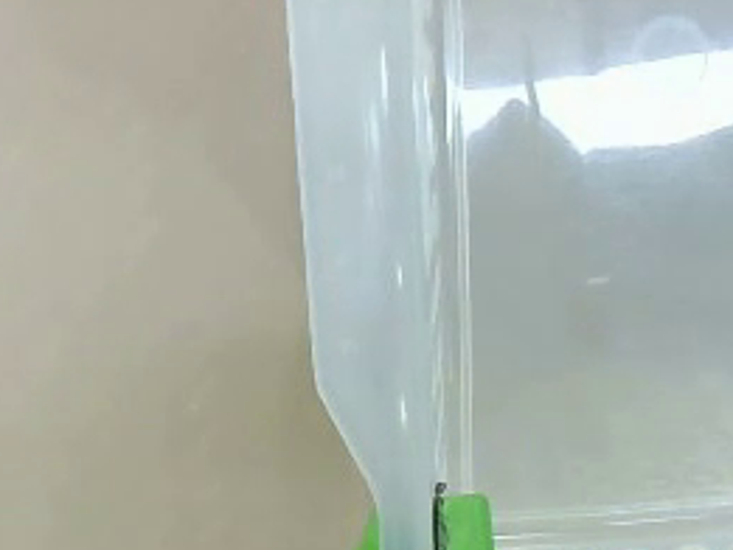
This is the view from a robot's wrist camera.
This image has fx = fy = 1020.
Q: What distance is the spot at pixel (464, 35) from the camera at, in centimetres? Number only.
A: 20.7
Q: What distance is the spot at pixel (675, 366) from the camera at, in centimetres? Number only.
A: 22.5
Q: What distance is the spot at pixel (574, 32) from the camera at, in centimetres? Number only.
A: 20.6
Q: What distance is the spot at pixel (136, 147) from the camera at, in centimetres? Number only.
A: 21.7
Q: What distance is the spot at pixel (627, 475) from the camera at, in centimetres? Number only.
A: 23.1
Q: What distance is the spot at pixel (447, 251) from the camera at, in centimetres? Number only.
A: 22.0
Q: Estimate the camera's range to the spot at pixel (228, 296). [centimetres] Number only.
A: 22.5
Q: Quick check: how far is the spot at pixel (447, 251) from the spot at pixel (675, 366), in centimetres? Number only.
A: 5.9
